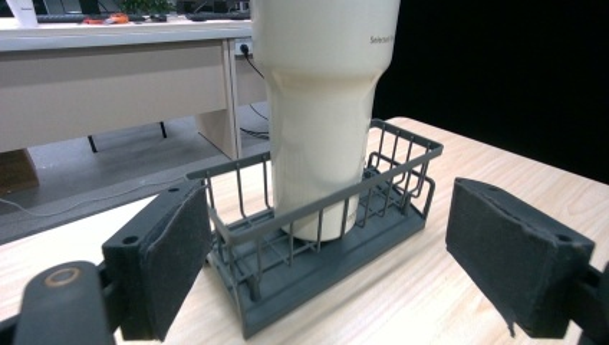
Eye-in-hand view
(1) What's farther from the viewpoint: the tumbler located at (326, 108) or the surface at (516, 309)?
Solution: tumbler located at (326, 108)
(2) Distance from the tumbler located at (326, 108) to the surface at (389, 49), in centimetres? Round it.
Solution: 6
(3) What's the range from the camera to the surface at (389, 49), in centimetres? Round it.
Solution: 20
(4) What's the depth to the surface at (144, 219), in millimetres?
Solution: 74
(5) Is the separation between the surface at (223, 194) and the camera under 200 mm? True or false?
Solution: False.
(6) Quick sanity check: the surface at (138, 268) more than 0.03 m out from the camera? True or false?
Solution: True.
